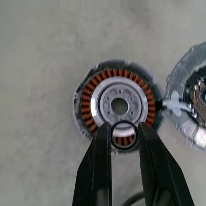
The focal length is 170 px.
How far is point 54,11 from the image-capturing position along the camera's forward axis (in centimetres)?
19.4

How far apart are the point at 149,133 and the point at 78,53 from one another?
135mm

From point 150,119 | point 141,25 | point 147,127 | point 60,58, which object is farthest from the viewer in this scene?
point 141,25

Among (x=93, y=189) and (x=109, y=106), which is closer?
(x=93, y=189)

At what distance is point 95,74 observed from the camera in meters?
0.164

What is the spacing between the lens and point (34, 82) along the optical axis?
168 mm

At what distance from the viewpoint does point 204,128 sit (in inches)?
5.32

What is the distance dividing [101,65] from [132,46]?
0.062 metres

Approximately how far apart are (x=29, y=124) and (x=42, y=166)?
0.136ft

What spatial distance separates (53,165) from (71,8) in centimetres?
17.5

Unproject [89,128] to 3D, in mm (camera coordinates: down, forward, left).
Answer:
(24, 157, 12)

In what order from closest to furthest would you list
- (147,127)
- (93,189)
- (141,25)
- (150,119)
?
(93,189)
(147,127)
(150,119)
(141,25)

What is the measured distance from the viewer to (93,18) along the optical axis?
202 mm

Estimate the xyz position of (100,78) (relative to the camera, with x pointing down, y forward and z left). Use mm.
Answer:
(-23, 161, 2)

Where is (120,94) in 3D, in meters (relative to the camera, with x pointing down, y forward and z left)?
(-0.008, 0.160, -0.017)

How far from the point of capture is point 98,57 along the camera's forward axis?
7.51 inches

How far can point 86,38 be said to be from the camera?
19.4 centimetres

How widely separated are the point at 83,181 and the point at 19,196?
0.127m

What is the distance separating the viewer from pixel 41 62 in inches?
6.87

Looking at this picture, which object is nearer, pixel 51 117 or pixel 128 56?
pixel 51 117

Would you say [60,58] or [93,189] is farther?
[60,58]

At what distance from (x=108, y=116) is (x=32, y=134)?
7.5 centimetres

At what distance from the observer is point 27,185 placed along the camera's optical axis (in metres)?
0.155
